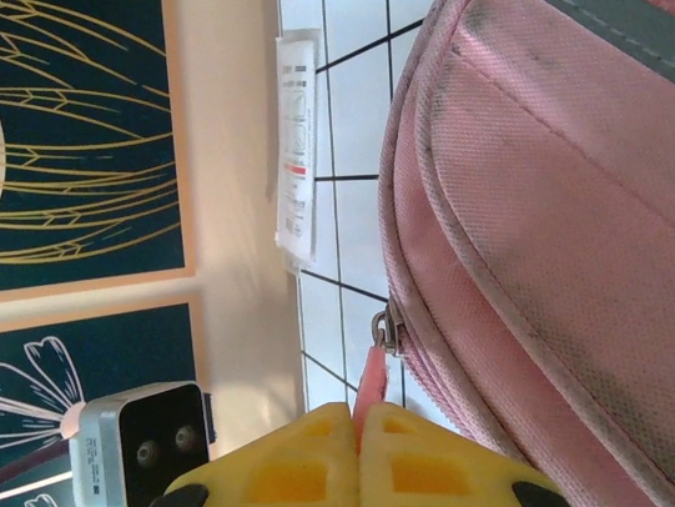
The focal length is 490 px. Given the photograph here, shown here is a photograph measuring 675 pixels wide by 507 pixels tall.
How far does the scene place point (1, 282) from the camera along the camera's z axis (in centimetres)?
50.4

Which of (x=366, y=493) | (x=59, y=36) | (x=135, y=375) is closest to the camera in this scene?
(x=366, y=493)

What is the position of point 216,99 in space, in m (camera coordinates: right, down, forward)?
(-0.140, -0.179, 0.571)

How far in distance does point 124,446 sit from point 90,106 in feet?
1.45

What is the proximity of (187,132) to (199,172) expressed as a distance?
0.152 ft

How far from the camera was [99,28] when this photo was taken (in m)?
0.51

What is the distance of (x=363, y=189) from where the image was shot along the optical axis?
41.4cm

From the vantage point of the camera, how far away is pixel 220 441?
0.63 meters

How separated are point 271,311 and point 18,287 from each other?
27.8 centimetres

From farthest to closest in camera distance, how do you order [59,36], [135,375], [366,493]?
1. [135,375]
2. [59,36]
3. [366,493]

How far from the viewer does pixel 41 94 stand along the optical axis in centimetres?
49.7

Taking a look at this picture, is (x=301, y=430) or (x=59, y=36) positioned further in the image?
(x=59, y=36)

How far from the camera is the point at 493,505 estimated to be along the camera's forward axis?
0.06 metres

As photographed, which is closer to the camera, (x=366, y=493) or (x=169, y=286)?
(x=366, y=493)

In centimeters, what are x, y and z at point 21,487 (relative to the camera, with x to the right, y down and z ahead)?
(-34.3, 25.4, 53.8)

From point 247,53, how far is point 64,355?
0.40 metres

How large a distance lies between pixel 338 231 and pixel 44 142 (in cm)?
31.8

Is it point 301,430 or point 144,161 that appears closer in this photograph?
point 301,430

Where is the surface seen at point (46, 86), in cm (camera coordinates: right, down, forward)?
(-29.4, -16.9, 49.8)

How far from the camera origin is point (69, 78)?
0.51 metres

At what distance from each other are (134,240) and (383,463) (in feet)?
1.77

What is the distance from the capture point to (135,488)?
18.1 cm

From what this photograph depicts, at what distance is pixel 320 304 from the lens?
0.52 m
